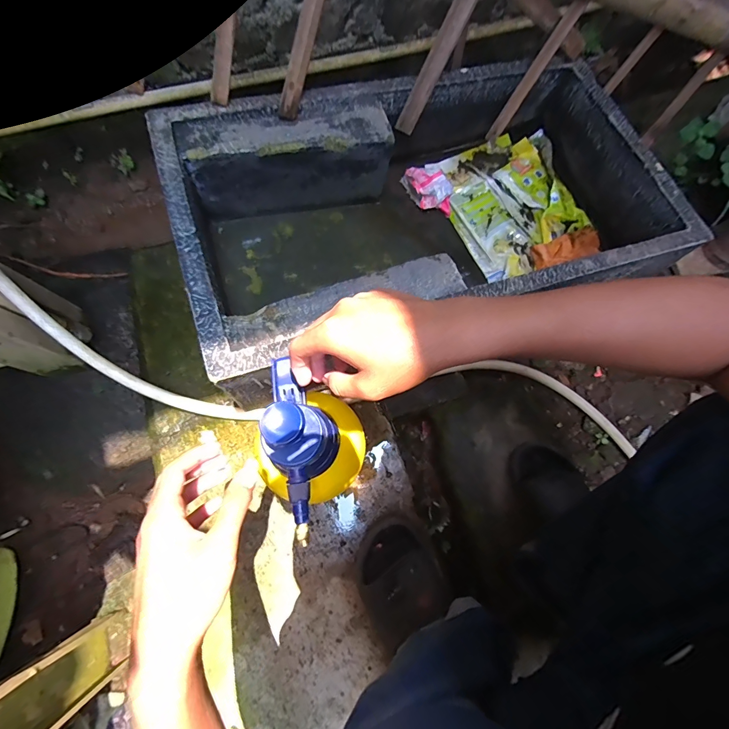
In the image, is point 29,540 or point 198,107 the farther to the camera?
point 29,540

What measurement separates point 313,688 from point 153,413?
0.469m

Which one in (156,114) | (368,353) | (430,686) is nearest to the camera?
(368,353)

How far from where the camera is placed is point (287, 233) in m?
0.660

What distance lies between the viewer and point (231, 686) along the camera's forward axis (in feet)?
1.622

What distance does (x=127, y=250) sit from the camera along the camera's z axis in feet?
2.495

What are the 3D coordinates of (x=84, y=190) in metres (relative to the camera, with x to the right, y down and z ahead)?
(-0.646, -0.403, 0.841)

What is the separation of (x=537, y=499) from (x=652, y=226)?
0.495 m

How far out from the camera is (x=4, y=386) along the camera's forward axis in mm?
625

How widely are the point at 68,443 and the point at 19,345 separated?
0.726ft

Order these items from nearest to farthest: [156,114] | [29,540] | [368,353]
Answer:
[368,353] < [156,114] < [29,540]

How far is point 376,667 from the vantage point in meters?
0.502

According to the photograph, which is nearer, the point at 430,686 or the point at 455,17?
the point at 430,686

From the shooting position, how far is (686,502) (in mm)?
280

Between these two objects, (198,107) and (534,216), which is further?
(534,216)

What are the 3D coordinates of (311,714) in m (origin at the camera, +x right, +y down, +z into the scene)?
(-0.071, 0.470, 0.486)

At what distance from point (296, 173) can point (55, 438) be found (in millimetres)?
622

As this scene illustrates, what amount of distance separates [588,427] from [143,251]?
0.920m

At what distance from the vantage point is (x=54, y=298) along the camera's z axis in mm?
586

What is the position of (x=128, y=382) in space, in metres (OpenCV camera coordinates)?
(-0.353, 0.027, 0.544)

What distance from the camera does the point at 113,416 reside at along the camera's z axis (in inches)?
25.28

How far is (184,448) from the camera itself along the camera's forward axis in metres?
0.577

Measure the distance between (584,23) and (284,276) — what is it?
985 mm
